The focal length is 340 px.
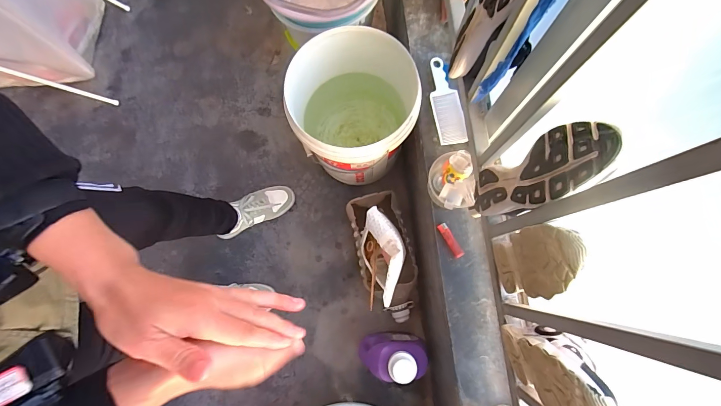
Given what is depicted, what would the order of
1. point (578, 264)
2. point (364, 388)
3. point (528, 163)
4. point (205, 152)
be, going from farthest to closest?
1. point (205, 152)
2. point (364, 388)
3. point (528, 163)
4. point (578, 264)

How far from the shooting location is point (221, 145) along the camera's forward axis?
109.5 centimetres

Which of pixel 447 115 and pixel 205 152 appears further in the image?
pixel 205 152

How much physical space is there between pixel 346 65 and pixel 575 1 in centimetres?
56.9

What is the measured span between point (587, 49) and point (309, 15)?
0.67 meters

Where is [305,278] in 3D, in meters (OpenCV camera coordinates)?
(-0.164, 0.225, 1.004)

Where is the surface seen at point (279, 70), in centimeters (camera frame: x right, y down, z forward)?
(-27.0, -44.0, 111.4)

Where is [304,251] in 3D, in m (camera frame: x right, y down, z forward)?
(-0.171, 0.148, 1.018)

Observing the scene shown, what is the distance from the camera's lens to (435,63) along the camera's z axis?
2.612 ft

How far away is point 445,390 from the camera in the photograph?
2.633 ft

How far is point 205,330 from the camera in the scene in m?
0.27

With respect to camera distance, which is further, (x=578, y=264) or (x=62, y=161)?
(x=578, y=264)

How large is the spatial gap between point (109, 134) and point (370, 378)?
1129mm

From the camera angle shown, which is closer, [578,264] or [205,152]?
[578,264]

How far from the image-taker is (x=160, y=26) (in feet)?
3.82

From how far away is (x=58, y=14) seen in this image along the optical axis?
0.95 metres

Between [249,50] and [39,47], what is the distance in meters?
0.55

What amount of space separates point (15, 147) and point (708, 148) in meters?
0.47

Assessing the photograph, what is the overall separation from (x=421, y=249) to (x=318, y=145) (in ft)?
1.19

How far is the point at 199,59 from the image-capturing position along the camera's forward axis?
114.2 cm

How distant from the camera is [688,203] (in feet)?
1.36

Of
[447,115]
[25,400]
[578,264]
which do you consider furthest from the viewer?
[447,115]

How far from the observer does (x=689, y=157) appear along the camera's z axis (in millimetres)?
222
